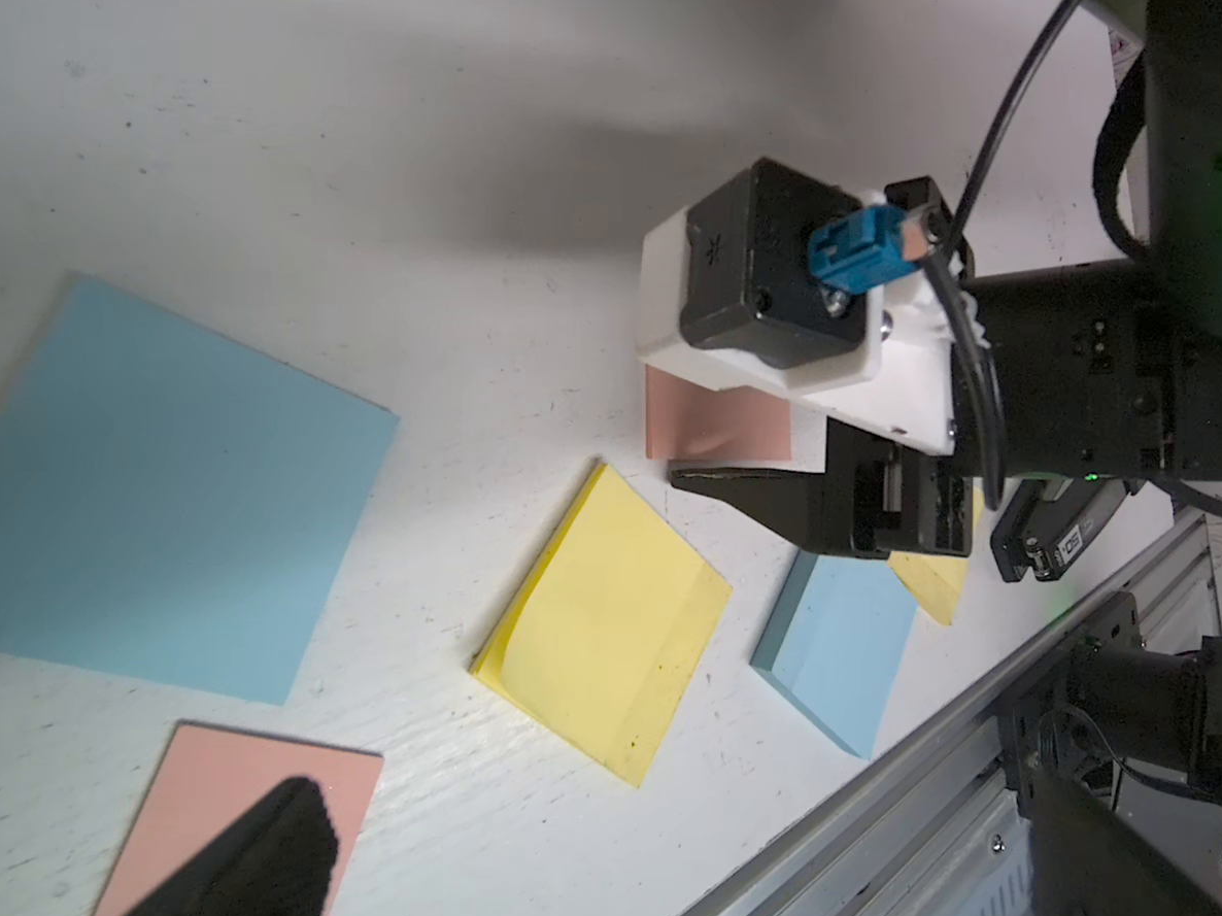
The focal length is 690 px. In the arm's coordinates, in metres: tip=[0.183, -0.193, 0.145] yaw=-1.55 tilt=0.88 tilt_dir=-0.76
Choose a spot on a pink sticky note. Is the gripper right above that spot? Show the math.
Pink sticky note: pixel (222, 769)
Going straight down, the gripper lands at: (392, 652)
Offset right in the picture ≈ -0.039 m
Offset up in the picture ≈ -0.021 m
Picture right, in the arm's axes = (cos(yaw), sin(yaw)) = (cos(-1.55), sin(-1.55)) = (0.021, -1.000)
Picture up, in the arm's axes = (-sin(yaw), cos(yaw)) = (1.000, 0.021)
Move = offset right × picture right + offset up × picture up = -0.039 × (0.021, -1.000) + (-0.021) × (1.000, 0.021) = (-0.022, 0.039) m
Target = tip + move = (0.183, -0.193) + (-0.022, 0.039) = (0.161, -0.154) m
Length of the move = √((-0.022)² + 0.039²) = 0.045 m
Lined up (within 0.02 m)? 0.045 ≥ 0.02, so no
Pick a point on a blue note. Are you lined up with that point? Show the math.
Blue note: pixel (146, 528)
Going straight down, the gripper lands at: (392, 652)
Offset right in the picture ≈ -0.057 m
Offset up in the picture ≈ 0.035 m
Picture right, in the arm's axes = (cos(yaw), sin(yaw)) = (cos(-1.55), sin(-1.55)) = (0.021, -1.000)
Picture up, in the arm's axes = (-sin(yaw), cos(yaw)) = (1.000, 0.021)
Move = offset right × picture right + offset up × picture up = -0.057 × (0.021, -1.000) + 0.035 × (1.000, 0.021) = (0.034, 0.058) m
Target = tip + move = (0.183, -0.193) + (0.034, 0.058) = (0.217, -0.135) m
Length of the move = √(0.034² + 0.058²) = 0.067 m
Lined up (within 0.02 m)? 0.067 ≥ 0.02, so no
